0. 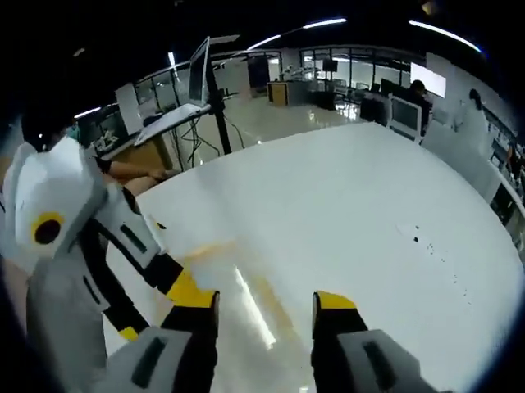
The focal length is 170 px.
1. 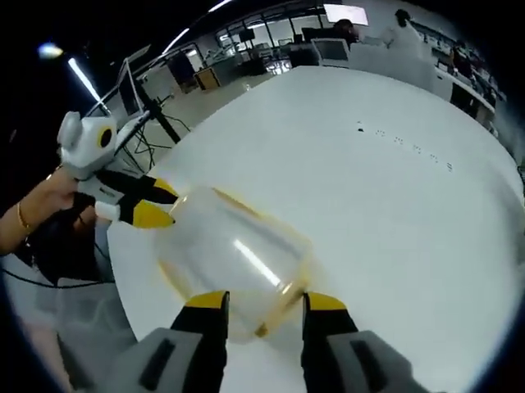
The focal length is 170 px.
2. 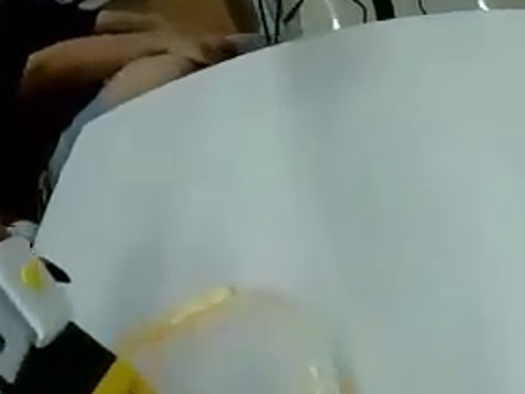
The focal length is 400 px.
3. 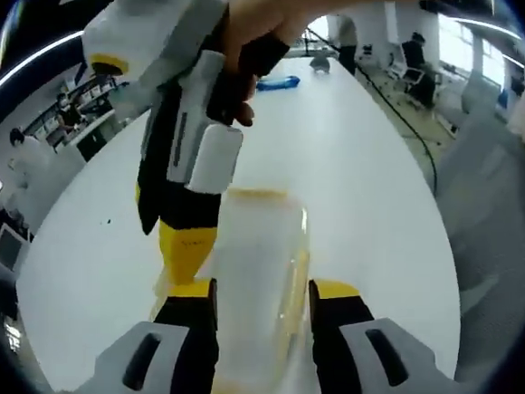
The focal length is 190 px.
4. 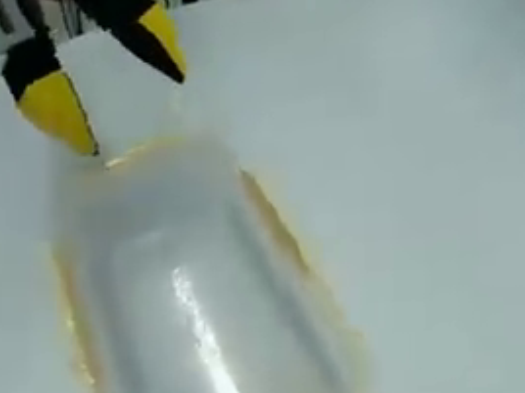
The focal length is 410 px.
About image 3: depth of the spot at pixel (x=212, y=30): 0.06m
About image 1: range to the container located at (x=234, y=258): 0.22m
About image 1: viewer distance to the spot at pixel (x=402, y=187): 0.19m
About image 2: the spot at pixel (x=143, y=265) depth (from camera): 0.29m
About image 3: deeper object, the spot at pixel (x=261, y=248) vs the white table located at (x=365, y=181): the white table located at (x=365, y=181)
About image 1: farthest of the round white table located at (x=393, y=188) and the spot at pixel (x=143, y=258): the spot at pixel (x=143, y=258)
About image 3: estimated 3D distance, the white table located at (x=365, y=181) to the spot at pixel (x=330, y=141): 0.12m
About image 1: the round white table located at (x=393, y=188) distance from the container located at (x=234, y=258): 0.25m
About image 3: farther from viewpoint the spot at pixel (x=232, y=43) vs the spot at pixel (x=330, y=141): the spot at pixel (x=330, y=141)
